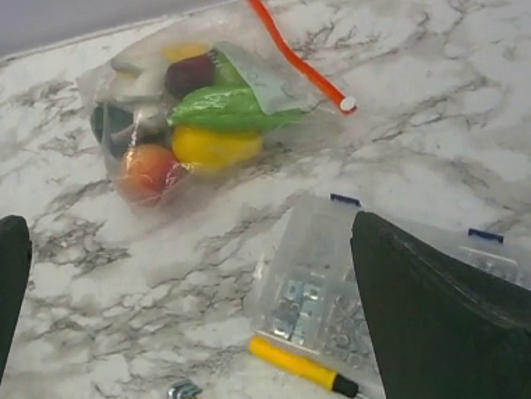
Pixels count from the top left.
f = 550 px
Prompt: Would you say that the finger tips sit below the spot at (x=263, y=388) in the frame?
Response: no

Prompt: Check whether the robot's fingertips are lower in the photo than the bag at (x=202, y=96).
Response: yes

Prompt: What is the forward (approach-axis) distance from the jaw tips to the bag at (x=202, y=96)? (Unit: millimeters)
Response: 312

